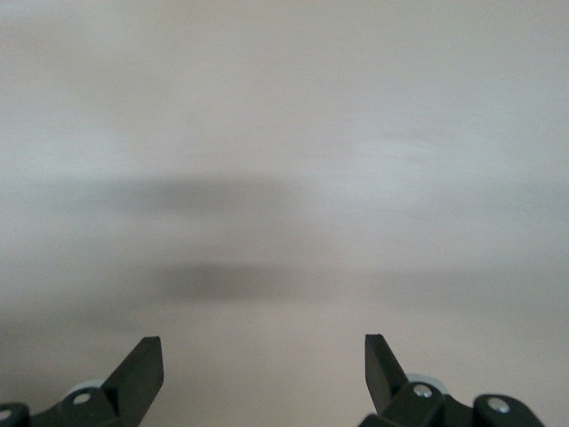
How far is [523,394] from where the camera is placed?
327 mm

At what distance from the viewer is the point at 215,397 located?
1.090 ft

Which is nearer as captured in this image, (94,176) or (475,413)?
(475,413)

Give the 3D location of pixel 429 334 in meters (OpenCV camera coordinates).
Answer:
(0.135, 0.112, 0.323)

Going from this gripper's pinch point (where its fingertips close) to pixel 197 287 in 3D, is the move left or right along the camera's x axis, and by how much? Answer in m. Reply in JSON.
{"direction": "left", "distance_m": 0.073}

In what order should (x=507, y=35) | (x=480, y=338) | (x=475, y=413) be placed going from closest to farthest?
(x=475, y=413) < (x=507, y=35) < (x=480, y=338)

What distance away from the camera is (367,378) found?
145mm

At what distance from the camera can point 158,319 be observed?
32.6cm

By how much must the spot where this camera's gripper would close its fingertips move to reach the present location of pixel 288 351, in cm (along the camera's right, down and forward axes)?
(1.2, 7.1, 16.3)

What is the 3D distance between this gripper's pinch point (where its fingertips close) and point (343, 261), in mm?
167

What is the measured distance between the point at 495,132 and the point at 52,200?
0.407 m

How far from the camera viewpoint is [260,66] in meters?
0.301

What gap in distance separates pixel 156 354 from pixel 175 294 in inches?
7.42

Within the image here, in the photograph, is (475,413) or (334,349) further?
(334,349)

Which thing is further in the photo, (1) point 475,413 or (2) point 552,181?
(2) point 552,181

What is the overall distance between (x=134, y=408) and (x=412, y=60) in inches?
12.45

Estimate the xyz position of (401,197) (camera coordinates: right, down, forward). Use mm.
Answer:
(103, -15, 310)

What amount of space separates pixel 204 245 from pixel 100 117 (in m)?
0.148

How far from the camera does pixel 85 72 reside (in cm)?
30.5

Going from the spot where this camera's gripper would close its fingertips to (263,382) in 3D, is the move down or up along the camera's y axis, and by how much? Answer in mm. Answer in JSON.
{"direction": "down", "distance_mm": 102}

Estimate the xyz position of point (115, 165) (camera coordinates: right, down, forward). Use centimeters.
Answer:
(-15.7, -4.5, 31.2)

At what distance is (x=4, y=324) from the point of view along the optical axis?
1.081 ft

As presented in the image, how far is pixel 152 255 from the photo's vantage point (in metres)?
0.320

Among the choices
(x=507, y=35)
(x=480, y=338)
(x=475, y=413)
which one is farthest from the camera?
(x=480, y=338)

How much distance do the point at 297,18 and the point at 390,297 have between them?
0.264m

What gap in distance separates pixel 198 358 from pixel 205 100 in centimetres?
24.2

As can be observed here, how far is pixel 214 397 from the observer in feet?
1.090
